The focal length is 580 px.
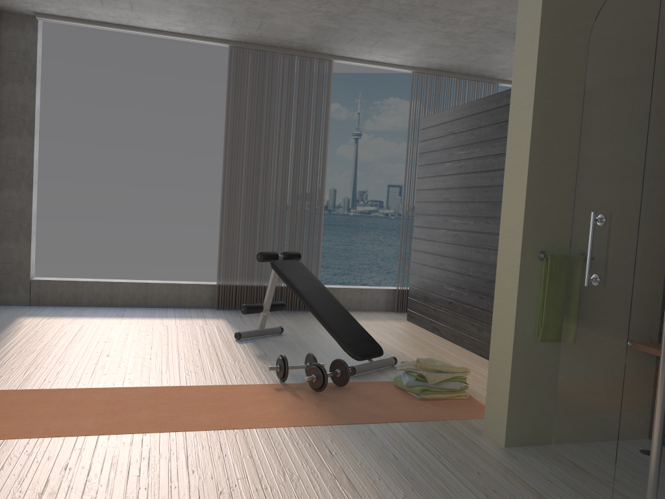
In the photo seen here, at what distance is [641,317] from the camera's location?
2090mm

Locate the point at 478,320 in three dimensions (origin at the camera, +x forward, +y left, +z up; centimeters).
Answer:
(478, -121, -59)

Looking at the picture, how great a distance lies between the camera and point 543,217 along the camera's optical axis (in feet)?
9.15

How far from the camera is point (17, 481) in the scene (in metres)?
2.19

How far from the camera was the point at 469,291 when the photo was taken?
493 cm

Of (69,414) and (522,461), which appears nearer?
(522,461)

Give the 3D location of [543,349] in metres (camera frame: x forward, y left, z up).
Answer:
(2.85, -1.05, -0.49)

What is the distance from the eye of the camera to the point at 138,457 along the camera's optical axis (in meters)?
2.46

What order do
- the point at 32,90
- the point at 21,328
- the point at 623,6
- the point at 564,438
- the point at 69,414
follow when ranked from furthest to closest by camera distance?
the point at 32,90 > the point at 21,328 > the point at 69,414 > the point at 564,438 > the point at 623,6

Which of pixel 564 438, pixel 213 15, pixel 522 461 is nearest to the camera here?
pixel 564 438

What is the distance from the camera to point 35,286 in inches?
221

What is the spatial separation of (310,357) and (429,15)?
2.96 meters

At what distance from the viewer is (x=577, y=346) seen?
2.40 meters

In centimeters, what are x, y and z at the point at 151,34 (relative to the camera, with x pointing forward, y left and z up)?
(565, 177, 211)

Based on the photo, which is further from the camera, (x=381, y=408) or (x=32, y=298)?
(x=32, y=298)

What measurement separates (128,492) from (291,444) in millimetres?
791

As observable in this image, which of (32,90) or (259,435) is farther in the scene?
(32,90)

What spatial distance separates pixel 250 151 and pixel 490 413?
396 cm

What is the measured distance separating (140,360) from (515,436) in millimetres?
2500

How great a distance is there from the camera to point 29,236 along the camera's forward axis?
219 inches

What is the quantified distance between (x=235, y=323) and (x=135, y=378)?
1.91 meters

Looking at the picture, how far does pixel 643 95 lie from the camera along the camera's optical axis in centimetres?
213

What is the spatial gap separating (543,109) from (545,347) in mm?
1159
